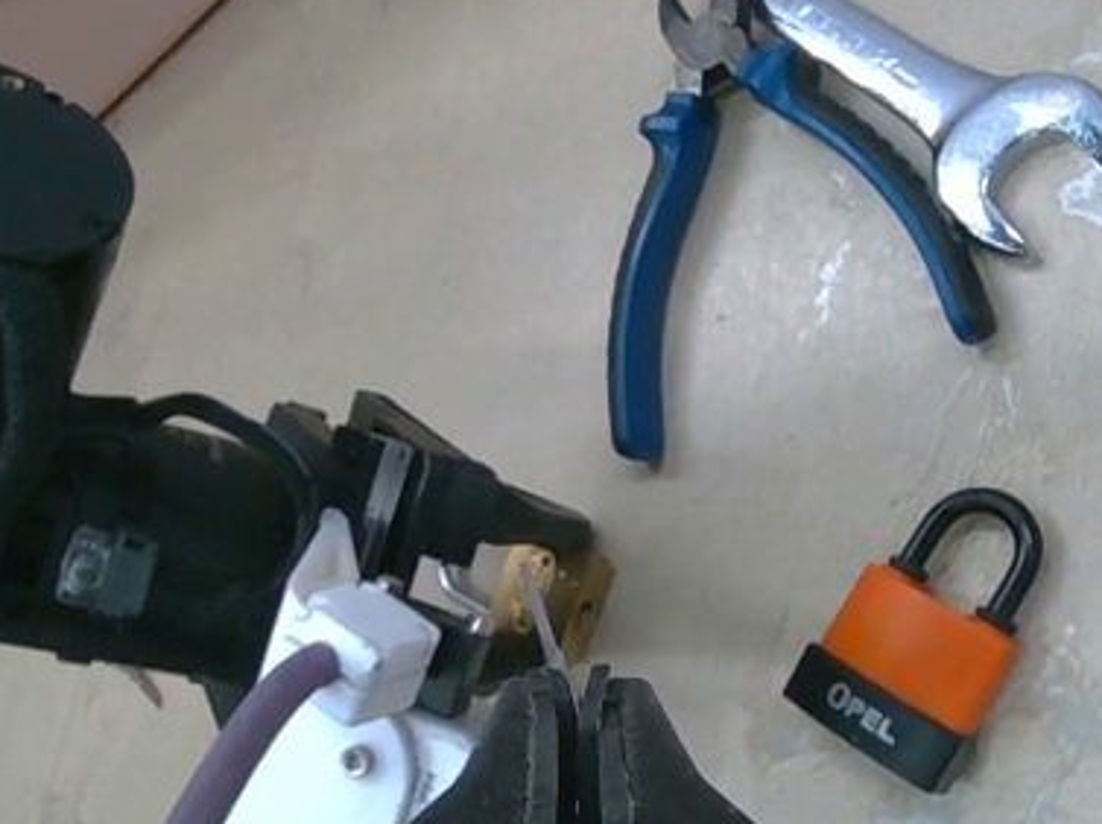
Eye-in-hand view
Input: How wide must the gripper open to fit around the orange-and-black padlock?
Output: about 41 millimetres
